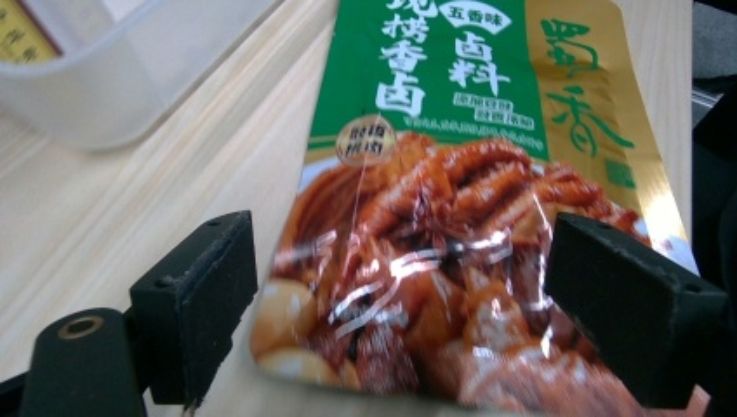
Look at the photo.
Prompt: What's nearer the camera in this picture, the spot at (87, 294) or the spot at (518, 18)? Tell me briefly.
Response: Looks like the spot at (87, 294).

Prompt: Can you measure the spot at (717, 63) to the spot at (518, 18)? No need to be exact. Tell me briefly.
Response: About 1496 millimeters apart.

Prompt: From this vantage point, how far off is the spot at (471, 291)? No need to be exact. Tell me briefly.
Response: 126 millimeters from the camera.

